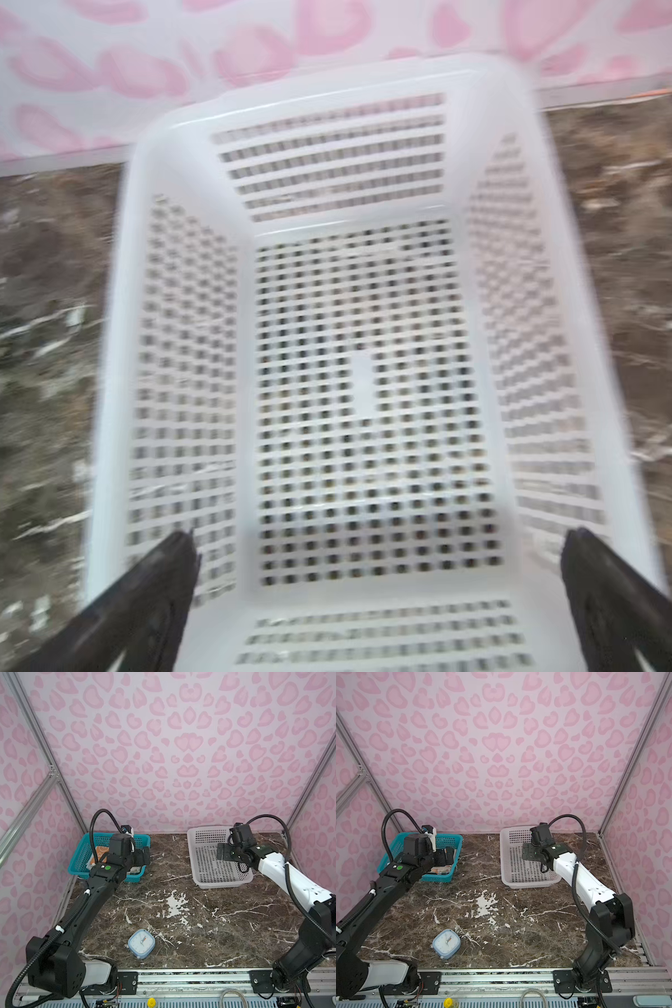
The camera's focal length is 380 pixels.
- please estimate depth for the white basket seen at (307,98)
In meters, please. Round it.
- 0.26 meters.
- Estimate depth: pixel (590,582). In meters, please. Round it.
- 0.07 meters.
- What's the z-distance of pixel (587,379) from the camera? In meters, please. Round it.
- 0.18 meters.
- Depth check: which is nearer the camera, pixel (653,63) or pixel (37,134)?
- Pixel (653,63).
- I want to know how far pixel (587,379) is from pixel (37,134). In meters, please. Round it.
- 0.56 meters.
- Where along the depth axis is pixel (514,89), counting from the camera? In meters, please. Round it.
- 0.22 meters.
